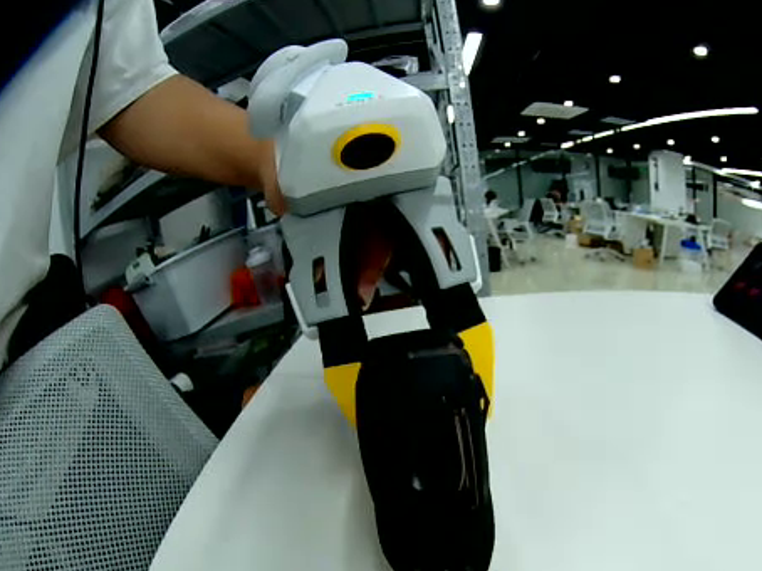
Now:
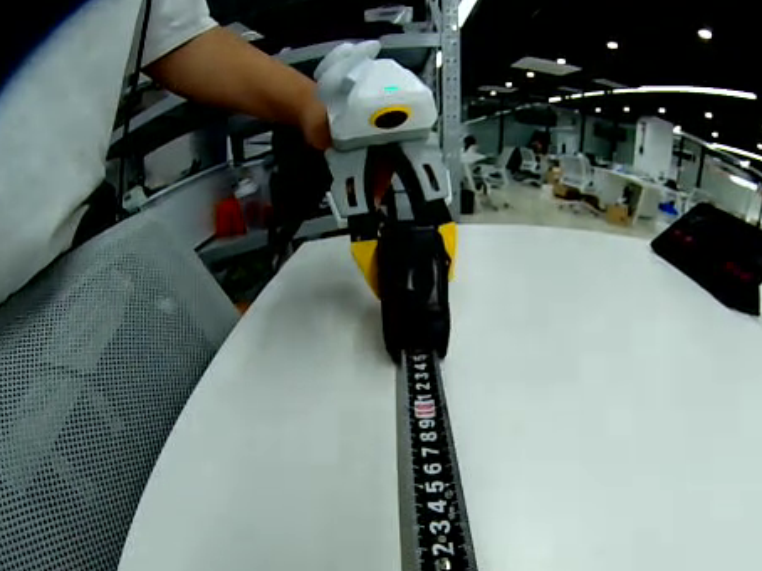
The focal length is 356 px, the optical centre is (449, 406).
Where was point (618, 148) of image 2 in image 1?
[634, 188]
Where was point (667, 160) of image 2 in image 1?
[682, 193]
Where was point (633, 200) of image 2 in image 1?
[656, 241]
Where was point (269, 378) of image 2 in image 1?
[229, 570]
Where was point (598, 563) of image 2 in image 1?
out of view
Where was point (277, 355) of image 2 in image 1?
[242, 527]
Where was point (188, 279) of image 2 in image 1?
[147, 397]
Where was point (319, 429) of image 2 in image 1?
out of view
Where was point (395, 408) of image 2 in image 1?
out of view
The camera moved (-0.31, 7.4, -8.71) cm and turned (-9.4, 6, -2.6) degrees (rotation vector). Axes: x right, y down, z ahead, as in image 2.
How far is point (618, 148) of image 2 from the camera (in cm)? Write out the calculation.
Match in image 1: (634, 188)
Lens distortion: too large to triangulate
Estimated depth: about 396.7 cm
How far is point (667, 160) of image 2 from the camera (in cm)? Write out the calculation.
Match in image 1: (682, 193)
Lens distortion: too large to triangulate
Estimated depth: about 355.7 cm
